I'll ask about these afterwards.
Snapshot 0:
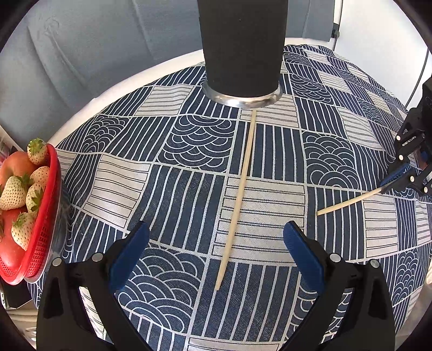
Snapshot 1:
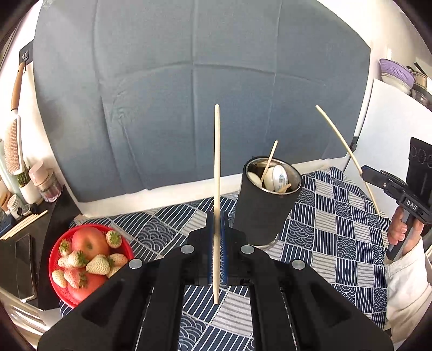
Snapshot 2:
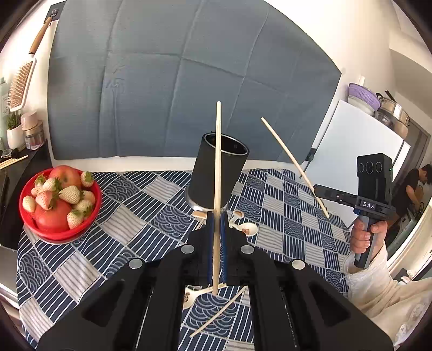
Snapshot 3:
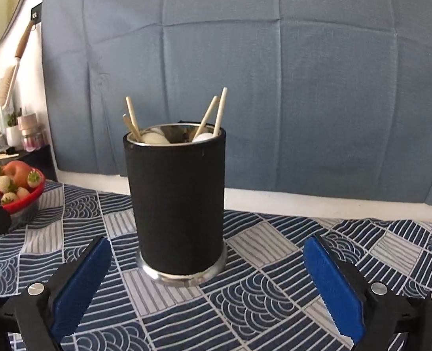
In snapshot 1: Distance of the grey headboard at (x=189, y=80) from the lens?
11.6 inches.

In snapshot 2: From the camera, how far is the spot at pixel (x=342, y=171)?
28.7 inches.

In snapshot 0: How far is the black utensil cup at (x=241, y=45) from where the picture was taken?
5.1 inches.

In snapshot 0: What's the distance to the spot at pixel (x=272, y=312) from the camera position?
3.5 inches.

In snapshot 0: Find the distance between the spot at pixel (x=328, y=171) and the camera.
5.7 inches.

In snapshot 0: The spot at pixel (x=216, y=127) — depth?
7.1 inches.

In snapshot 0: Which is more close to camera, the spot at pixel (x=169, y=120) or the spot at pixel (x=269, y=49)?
The spot at pixel (x=269, y=49).

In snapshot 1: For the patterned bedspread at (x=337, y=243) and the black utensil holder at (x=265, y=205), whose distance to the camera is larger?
The patterned bedspread.

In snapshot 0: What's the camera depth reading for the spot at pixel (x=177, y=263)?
4.5 inches.

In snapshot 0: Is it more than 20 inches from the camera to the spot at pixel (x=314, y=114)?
No.

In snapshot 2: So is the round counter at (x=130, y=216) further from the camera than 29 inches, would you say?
No.

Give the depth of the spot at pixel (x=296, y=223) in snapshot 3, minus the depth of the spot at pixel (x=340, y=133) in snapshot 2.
-14.1 inches.

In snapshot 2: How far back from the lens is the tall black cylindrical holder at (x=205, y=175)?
13.5 inches.

